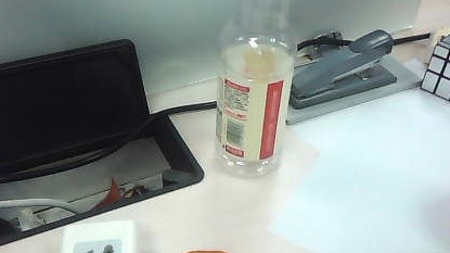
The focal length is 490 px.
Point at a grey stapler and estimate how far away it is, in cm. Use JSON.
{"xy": [351, 70], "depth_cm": 53.2}
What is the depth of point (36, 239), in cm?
40.8
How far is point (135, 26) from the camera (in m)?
0.493
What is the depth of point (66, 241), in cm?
36.3
